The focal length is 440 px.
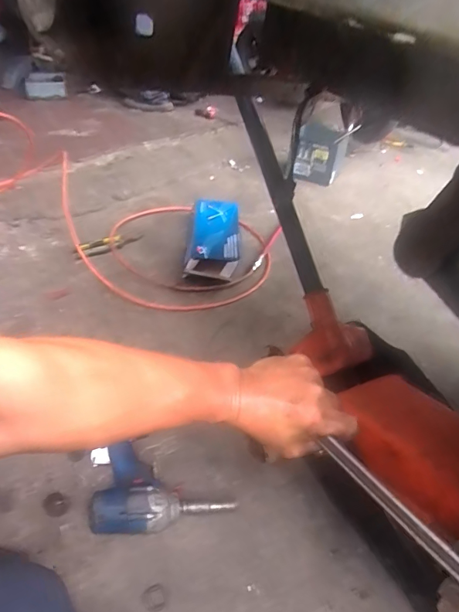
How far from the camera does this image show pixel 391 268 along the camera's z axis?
4.137 ft

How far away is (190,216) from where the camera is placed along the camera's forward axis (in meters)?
1.323

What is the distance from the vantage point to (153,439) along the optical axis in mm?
723

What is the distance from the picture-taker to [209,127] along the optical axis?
1.917 m

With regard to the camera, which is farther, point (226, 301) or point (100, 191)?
point (100, 191)

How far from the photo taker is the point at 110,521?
0.571m

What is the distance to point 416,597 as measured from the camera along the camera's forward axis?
57.3cm

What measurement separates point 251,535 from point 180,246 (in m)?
0.759

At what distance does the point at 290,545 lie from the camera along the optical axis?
614 mm

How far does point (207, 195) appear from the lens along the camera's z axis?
1.522 metres

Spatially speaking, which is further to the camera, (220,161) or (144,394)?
(220,161)

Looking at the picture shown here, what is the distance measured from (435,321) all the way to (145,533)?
2.759 feet

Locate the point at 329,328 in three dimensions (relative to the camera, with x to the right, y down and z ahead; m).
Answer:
(0.158, 0.037, 0.702)

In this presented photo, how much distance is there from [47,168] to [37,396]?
50.53 inches

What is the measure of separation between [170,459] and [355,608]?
0.333m

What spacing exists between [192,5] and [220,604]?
2.266ft

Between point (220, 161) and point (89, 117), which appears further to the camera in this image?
point (89, 117)

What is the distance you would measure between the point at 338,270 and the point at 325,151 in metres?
0.593

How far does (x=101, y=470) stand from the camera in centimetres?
67.3

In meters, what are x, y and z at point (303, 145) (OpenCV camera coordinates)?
(0.262, -0.571, 1.623)

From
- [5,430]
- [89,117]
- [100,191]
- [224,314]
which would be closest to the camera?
[5,430]

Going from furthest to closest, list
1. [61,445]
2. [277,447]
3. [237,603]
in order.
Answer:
1. [237,603]
2. [277,447]
3. [61,445]

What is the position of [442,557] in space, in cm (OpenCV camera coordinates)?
(14.5, 17.2, 29.7)
